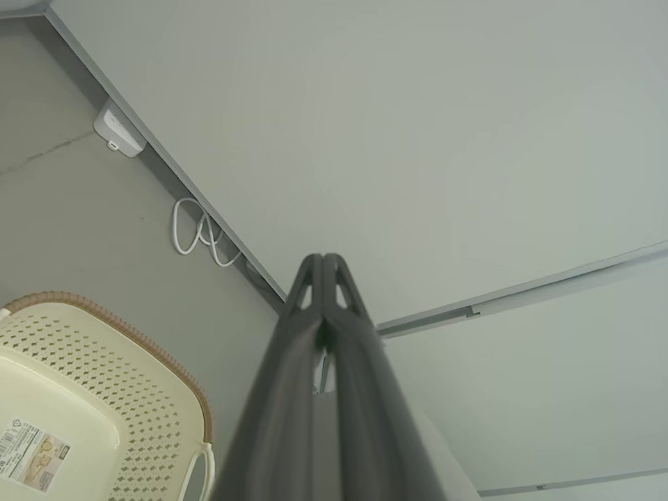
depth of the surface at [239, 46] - 54 cm
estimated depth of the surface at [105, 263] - 57 cm
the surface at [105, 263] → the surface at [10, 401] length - 24 cm
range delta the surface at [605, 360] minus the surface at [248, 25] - 39 cm
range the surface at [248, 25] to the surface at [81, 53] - 31 cm
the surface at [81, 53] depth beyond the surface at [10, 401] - 18 cm
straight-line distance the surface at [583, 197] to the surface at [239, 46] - 69 cm
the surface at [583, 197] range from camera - 66 cm
